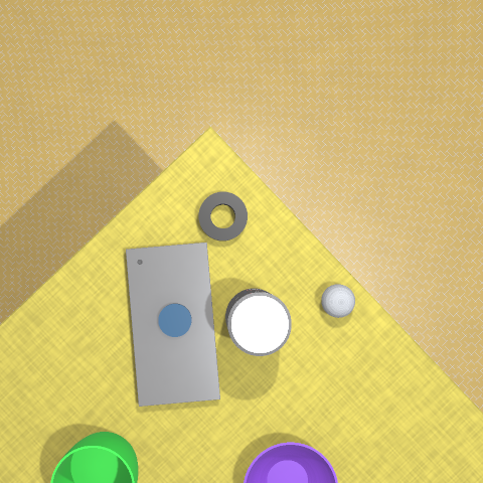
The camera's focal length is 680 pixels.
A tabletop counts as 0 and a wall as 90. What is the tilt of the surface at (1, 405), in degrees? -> 0 deg.
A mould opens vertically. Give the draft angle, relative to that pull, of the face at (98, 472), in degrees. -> 90 deg.
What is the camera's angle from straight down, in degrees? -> 3 deg.
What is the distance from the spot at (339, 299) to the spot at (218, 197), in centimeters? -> 20 centimetres.
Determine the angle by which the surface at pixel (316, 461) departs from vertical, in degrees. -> 38 deg.
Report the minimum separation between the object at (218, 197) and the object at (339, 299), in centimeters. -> 13 centimetres.
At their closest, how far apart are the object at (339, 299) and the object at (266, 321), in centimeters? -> 5 centimetres.
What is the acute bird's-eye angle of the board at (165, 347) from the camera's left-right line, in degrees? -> 85 deg.
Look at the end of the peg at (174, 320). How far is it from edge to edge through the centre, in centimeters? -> 4 centimetres.
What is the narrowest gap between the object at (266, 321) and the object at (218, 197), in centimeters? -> 7 centimetres.
